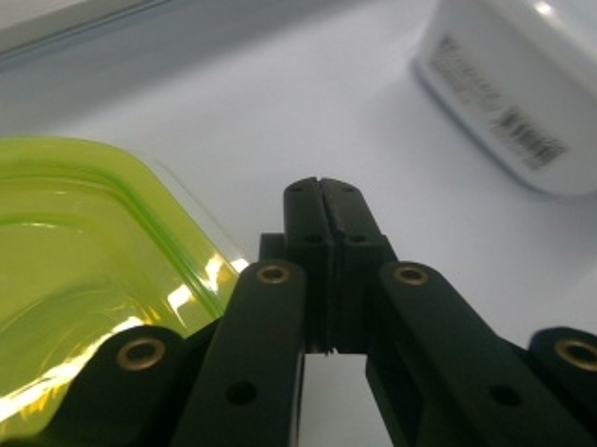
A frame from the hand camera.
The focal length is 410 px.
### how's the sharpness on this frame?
A bit soft and grainy.

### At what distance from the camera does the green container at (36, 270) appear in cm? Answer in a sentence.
The green container at (36, 270) is at a depth of 12.7 centimetres.

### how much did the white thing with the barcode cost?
Can't tell from the photo.

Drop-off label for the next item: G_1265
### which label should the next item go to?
The next item should go to G_1265.

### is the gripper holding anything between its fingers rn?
No, nothing in the fingers.

